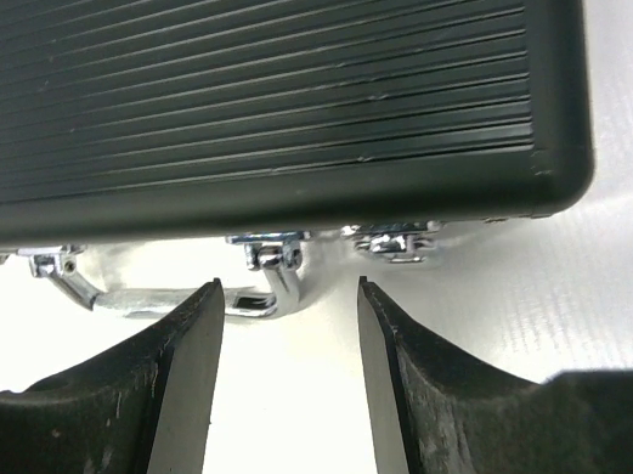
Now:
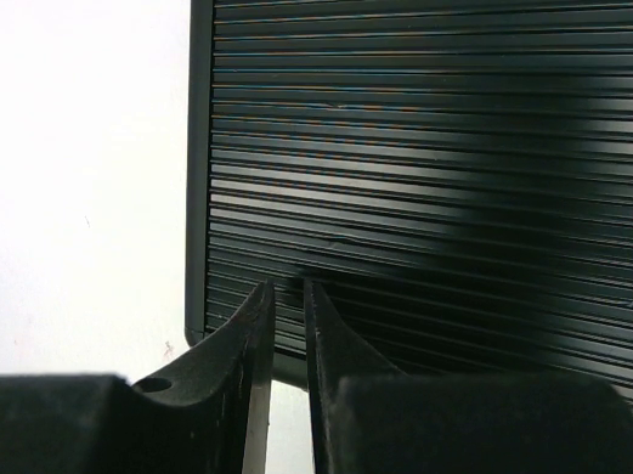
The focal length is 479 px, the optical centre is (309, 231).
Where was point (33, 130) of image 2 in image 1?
out of view
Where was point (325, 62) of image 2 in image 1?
out of view
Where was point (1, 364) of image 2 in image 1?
out of view
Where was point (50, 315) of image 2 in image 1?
out of view
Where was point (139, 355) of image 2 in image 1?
out of view
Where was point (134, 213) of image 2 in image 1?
out of view
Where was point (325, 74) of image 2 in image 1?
out of view
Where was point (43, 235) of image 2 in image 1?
out of view
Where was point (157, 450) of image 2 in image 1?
on the gripper
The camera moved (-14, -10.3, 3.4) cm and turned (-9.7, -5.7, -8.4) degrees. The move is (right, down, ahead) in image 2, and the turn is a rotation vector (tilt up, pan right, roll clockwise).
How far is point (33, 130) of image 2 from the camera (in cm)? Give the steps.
In image 1: out of view, so can't triangulate
Depth: about 29.3 cm
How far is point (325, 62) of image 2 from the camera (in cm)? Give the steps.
In image 1: out of view, so can't triangulate
Depth: about 14.5 cm
